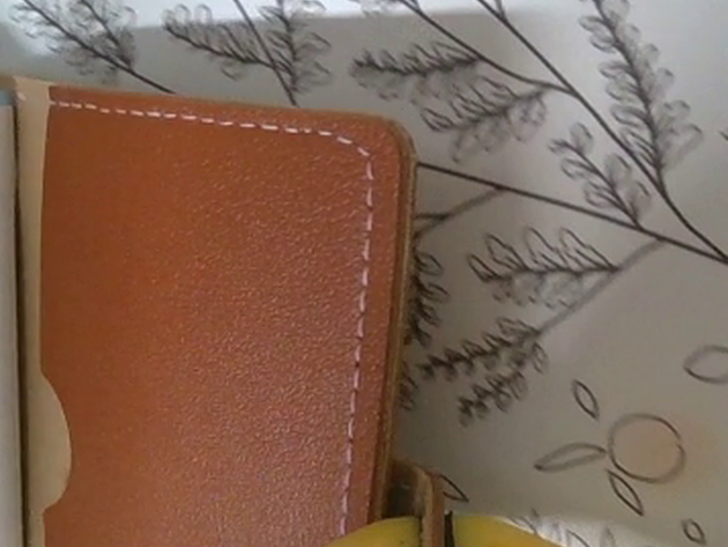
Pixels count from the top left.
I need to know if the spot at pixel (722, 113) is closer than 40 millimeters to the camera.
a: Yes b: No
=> b
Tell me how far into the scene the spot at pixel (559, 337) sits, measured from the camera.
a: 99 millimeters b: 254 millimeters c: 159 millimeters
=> a
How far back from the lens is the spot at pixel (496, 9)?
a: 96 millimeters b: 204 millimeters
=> a
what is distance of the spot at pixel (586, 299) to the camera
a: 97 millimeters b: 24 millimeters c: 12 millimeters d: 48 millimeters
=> a
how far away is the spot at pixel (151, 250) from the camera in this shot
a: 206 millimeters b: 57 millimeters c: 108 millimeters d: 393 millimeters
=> c
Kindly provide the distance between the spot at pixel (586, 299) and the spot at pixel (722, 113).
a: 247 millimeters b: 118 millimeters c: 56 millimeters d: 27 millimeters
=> d
